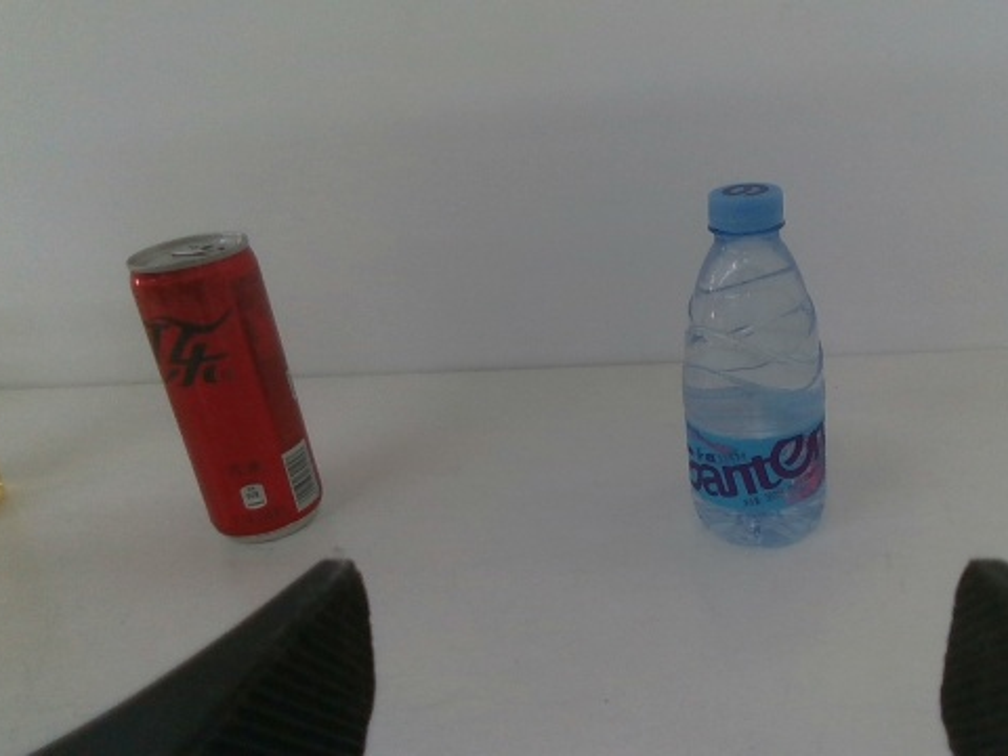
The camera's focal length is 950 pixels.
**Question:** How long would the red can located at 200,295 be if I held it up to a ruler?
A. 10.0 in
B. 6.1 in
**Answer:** B

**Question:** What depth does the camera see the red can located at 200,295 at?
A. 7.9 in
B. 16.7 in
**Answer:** B

